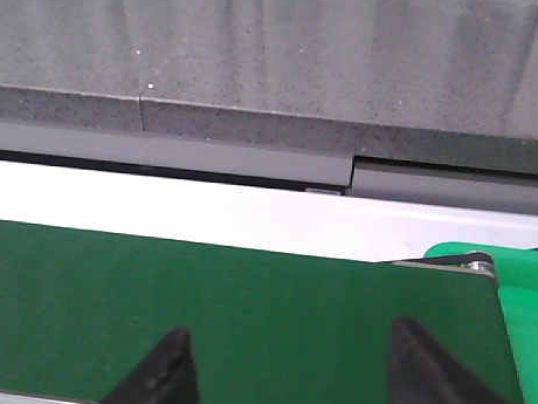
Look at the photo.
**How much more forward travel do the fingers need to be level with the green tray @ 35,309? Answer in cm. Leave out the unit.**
24

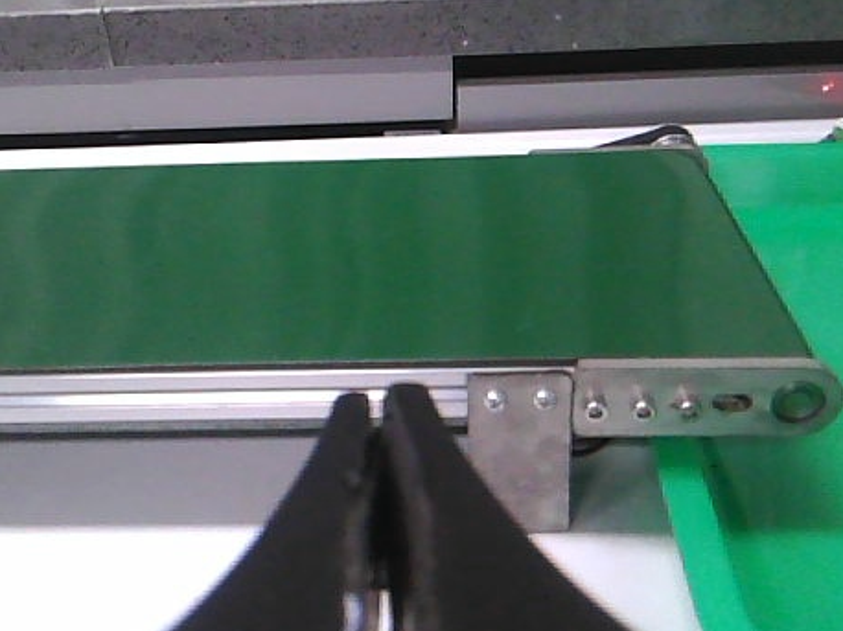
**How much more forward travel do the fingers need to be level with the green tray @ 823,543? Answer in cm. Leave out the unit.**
15

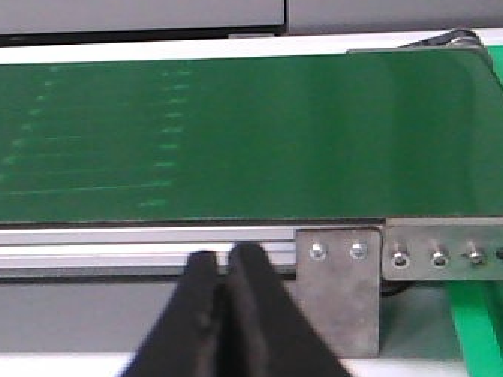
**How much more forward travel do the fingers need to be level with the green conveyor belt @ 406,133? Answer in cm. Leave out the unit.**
22

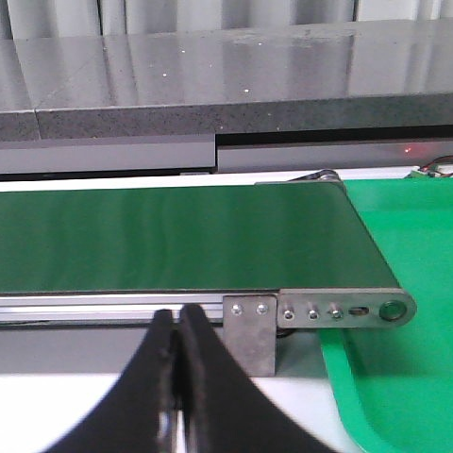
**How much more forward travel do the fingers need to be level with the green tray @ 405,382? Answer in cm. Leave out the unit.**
15

